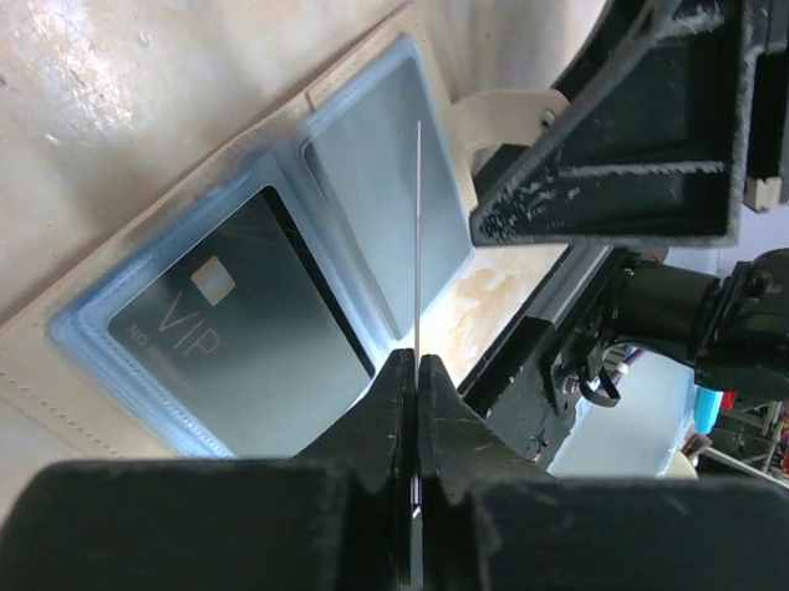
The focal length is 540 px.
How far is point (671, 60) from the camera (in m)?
0.150
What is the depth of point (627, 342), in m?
0.382
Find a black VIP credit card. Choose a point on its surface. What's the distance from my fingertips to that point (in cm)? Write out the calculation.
Where the fingertips would meet: at (414, 368), depth ≈ 14.9 cm
Black VIP credit card: at (235, 330), depth ≈ 15.4 cm
Ahead = object depth - fingertip depth = 15.4 - 14.9 = 0.5 cm
Right of the fingertips ≈ -5.1 cm
Down from the fingertips ≈ -1.0 cm
Straight-line distance = sqrt(ahead^2 + right^2 + down^2) = sqrt(0.5^2 + (-5.1)^2 + (-1.0)^2) = 5.2 cm
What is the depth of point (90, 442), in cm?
13.4
